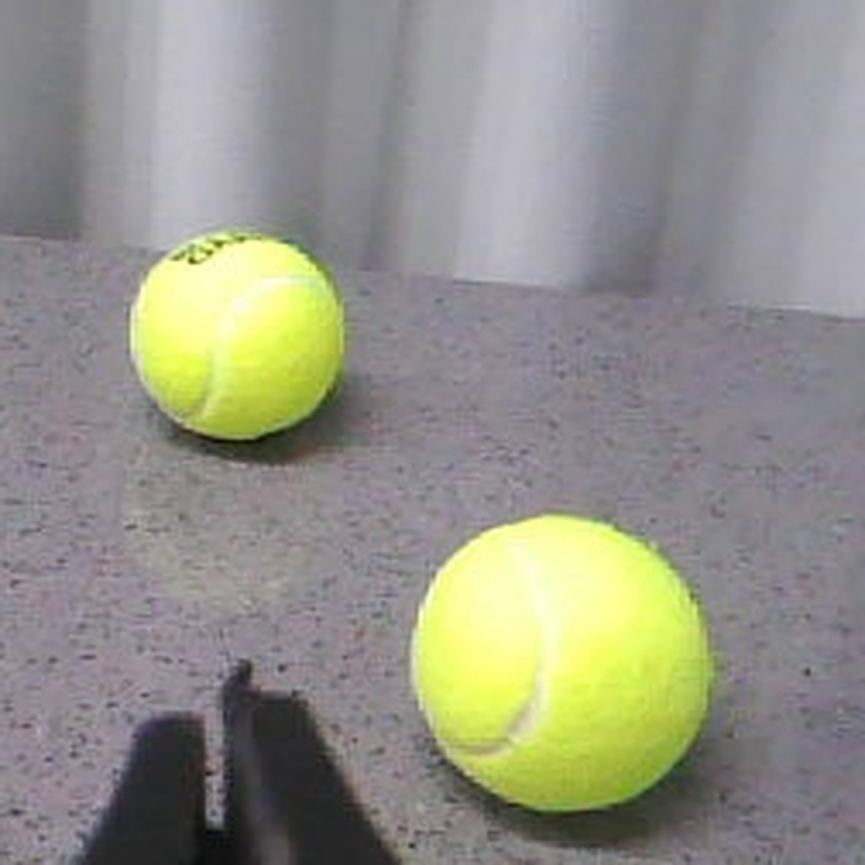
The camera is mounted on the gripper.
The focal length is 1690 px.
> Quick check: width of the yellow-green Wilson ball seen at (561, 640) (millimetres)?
65 millimetres
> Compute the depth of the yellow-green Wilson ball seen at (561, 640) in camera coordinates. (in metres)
0.366 metres
